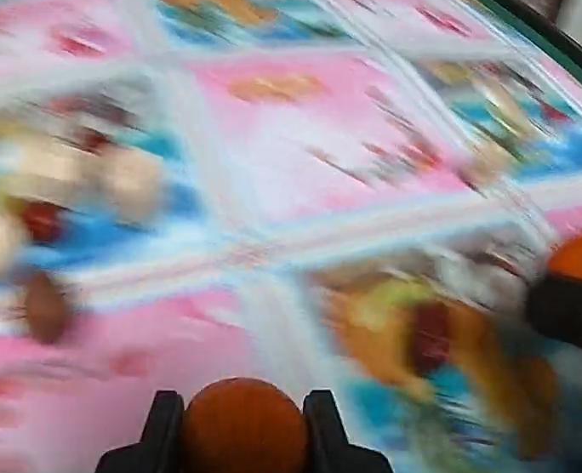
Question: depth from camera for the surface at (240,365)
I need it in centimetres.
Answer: about 17.0 centimetres

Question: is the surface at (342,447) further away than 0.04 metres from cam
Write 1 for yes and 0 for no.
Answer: 1

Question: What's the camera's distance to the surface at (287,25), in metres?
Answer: about 0.346 metres

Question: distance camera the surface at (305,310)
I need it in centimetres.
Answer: about 18.9 centimetres

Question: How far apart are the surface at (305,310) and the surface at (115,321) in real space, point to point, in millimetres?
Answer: about 68 millimetres

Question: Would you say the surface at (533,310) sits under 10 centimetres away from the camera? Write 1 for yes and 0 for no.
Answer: 0

